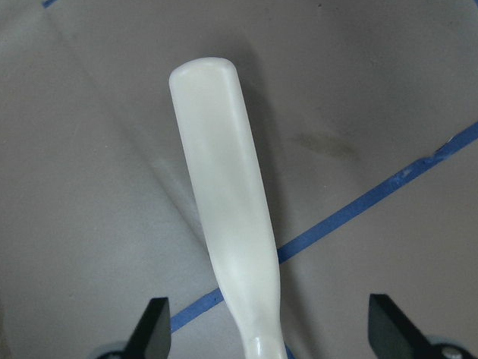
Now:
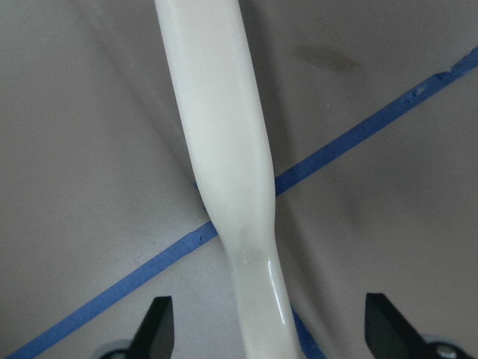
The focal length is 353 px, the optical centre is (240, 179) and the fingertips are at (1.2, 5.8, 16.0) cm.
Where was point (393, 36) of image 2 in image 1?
[382, 125]
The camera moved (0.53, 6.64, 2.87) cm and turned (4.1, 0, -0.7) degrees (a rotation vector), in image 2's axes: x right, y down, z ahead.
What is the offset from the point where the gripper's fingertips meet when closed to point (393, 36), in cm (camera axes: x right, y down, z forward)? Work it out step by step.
Same point in image 1: (382, 125)
Lens distortion: small
Without the rotation = (382, 125) rotated by (-4.1, 0, 0.7) degrees = (381, 152)
Disparity in y = 152 − 36 = 116 px
Pixels from centre = 152 − 179 = -27 px
Depth = (focal length × move down − pixels from centre × move ahead) ÷ disparity = (353 × 6.64 − (-27) × 2.87) ÷ 116 = (2343.92 − (-77.49)) ÷ 116 = 2421.41 ÷ 116 = 20.9 cm
Right of the camera = (x − centre x) × depth ÷ focal length = (393 − 240) × 20.9 ÷ 353 = 9.1 cm
Down from the camera = (y − centre y) × depth ÷ focal length = (36 − 179) × 20.9 ÷ 353 = -8.5 cm
Offset = (right, down, depth) − fingertips = (9.1, -8.5, 20.9) − (1.2, 5.8, 16.0) = (7.9, -14.3, 4.9) cm
Between the fingers? no
